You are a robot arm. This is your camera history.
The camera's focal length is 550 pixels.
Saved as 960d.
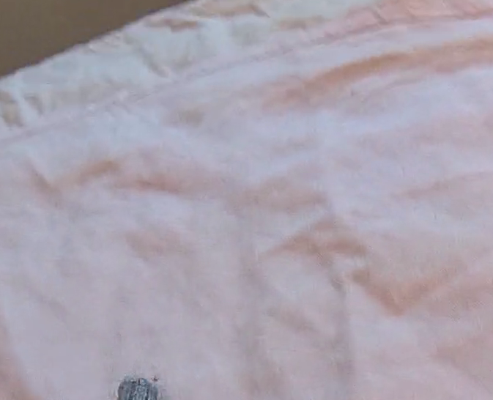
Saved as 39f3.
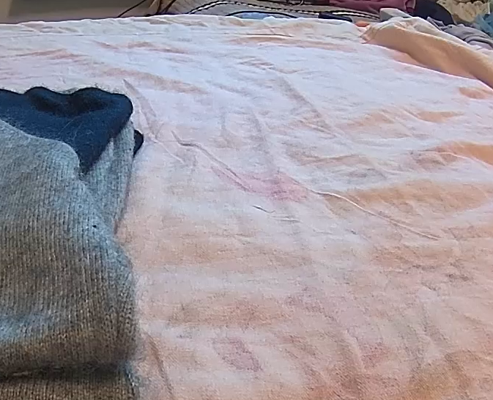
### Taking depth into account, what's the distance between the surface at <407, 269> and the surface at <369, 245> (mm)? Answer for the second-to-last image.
18

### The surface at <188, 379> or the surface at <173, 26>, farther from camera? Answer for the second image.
surface at <173, 26>

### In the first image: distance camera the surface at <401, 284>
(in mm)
169

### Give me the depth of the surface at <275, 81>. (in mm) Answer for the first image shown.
296

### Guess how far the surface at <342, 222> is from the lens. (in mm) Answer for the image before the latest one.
199

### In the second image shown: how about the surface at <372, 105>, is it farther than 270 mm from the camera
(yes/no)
Yes.

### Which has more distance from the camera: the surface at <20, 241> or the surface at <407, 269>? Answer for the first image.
surface at <20, 241>

